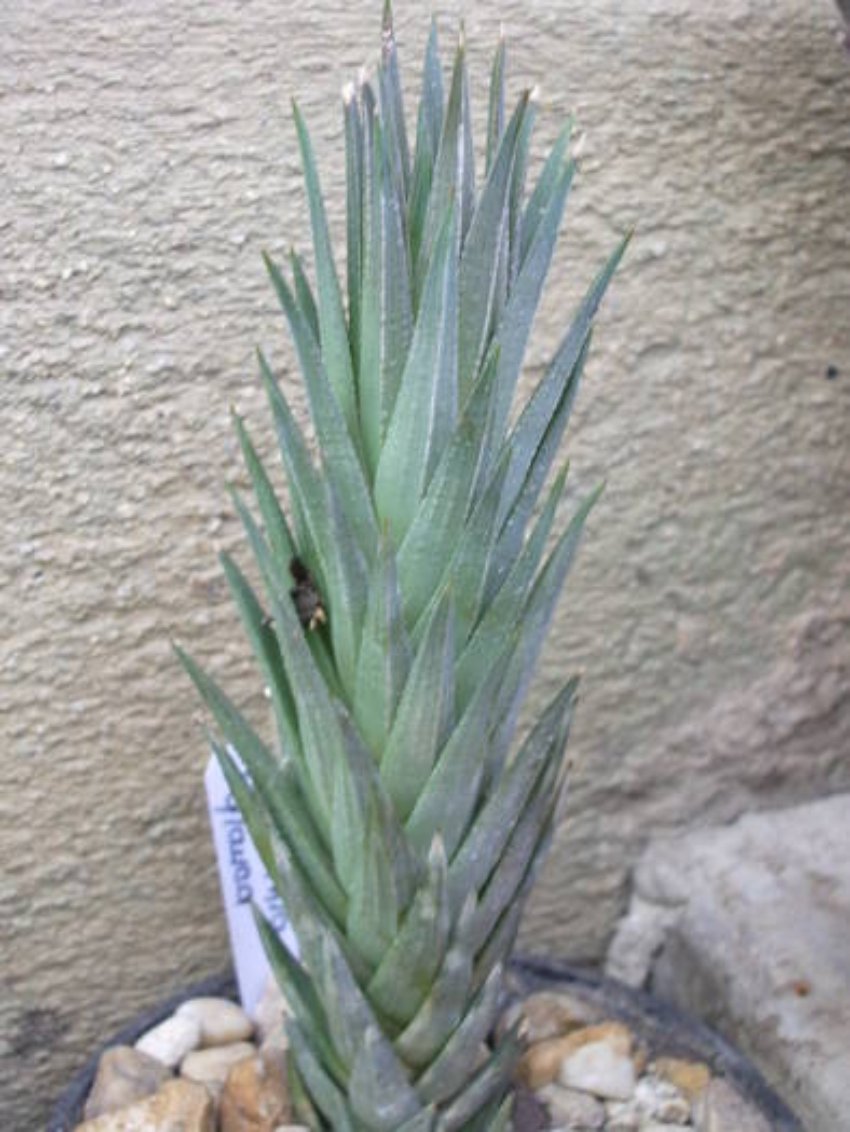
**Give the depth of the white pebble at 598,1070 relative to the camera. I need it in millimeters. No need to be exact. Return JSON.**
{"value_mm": 484}

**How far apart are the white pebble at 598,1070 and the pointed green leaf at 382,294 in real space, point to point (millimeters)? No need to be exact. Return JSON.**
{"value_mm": 190}

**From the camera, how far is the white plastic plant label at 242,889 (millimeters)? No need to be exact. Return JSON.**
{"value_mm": 508}

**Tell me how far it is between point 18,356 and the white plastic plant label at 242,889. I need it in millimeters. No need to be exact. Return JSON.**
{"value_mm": 135}

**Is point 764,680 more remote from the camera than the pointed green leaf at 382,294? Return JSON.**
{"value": true}

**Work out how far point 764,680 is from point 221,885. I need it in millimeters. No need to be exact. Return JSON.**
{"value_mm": 153}

